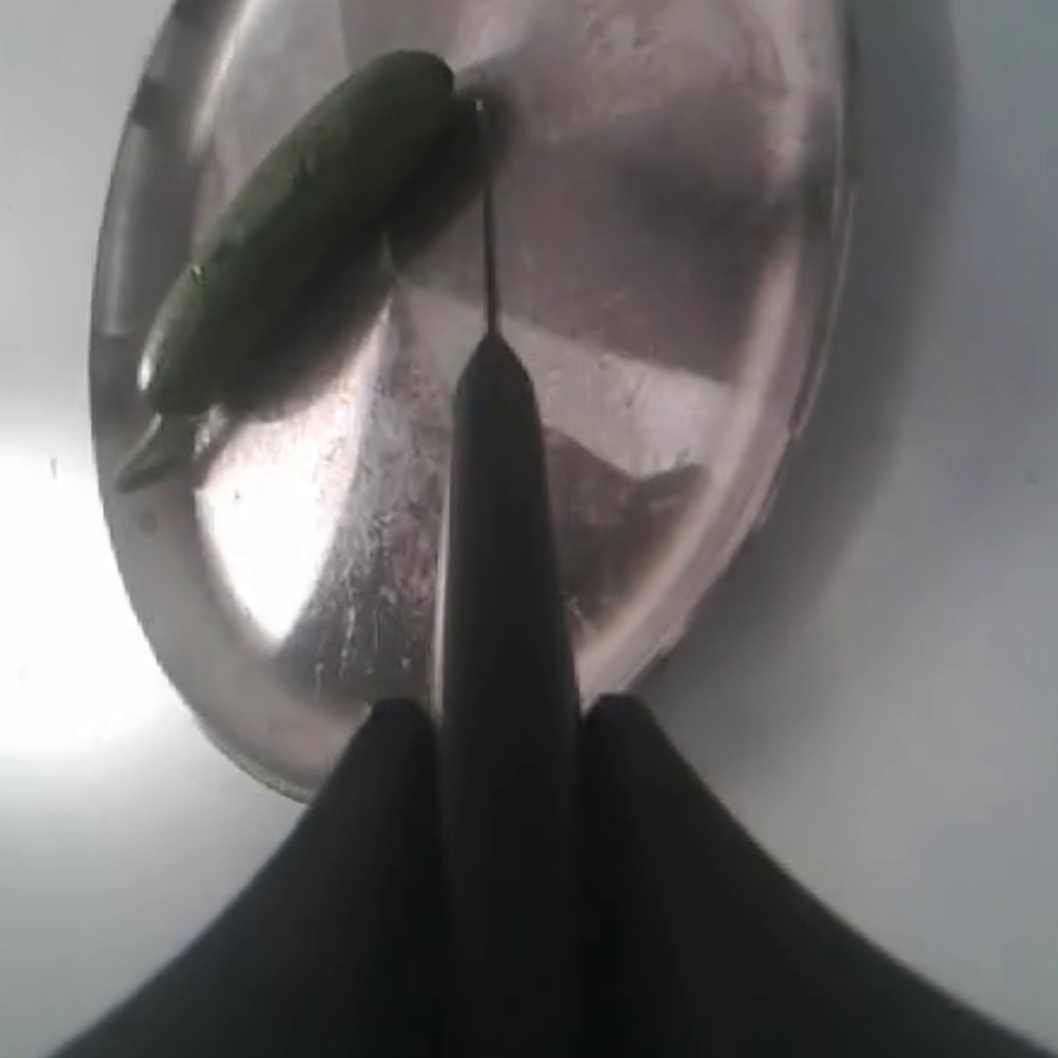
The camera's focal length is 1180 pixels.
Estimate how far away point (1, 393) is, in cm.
50.2
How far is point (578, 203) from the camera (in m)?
0.269
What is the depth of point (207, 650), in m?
0.348
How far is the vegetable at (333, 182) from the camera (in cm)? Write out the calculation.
Actual span ≈ 12.7 cm
Endpoints: (145, 400), (440, 60)
Span in the image = √((440 − 145)² + (400 − 60)²) = 450 px
Distance = focal length × actual span / span in the image = 1180 × 12.7 / 450 = 33.3 cm
